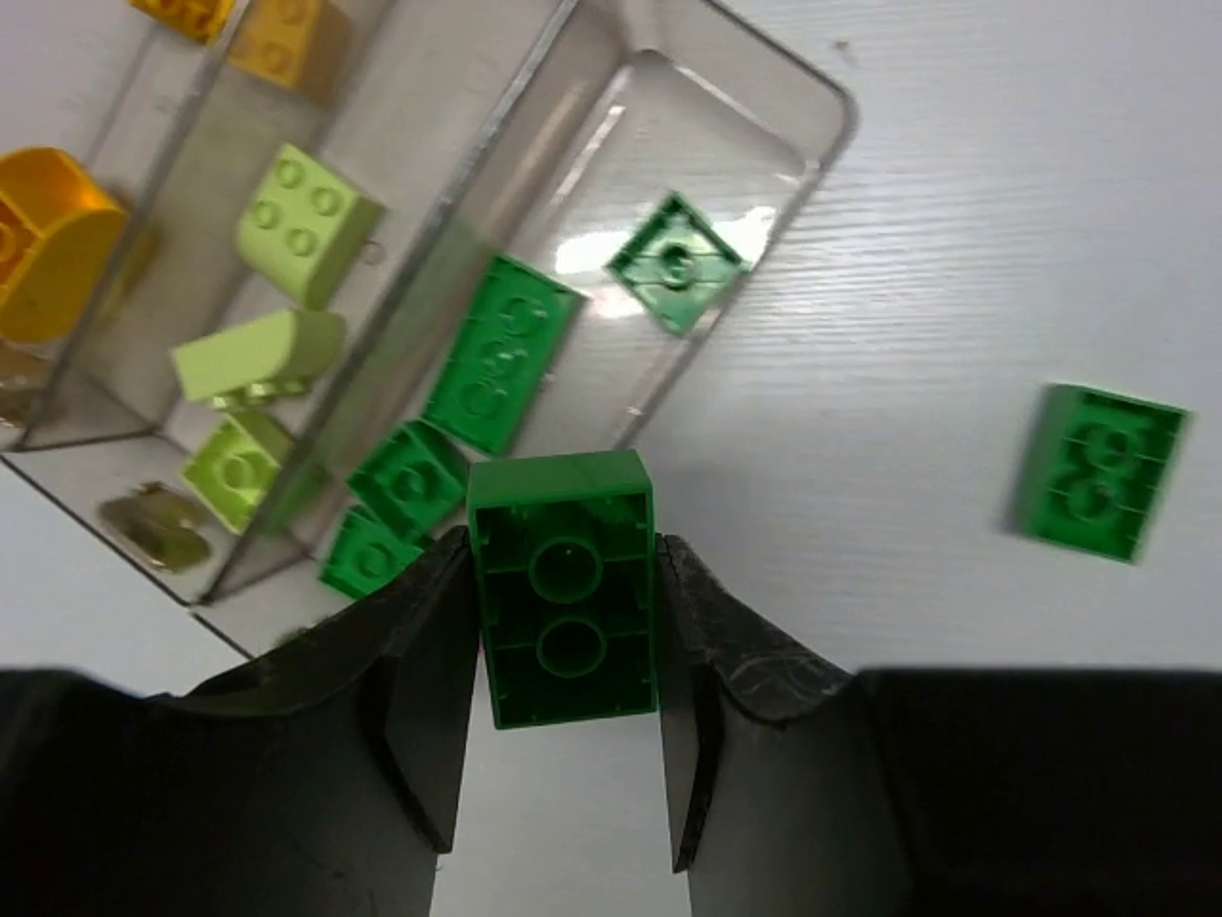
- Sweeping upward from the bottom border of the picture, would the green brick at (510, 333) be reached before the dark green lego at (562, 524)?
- No
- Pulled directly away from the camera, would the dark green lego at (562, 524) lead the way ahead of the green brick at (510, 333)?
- No
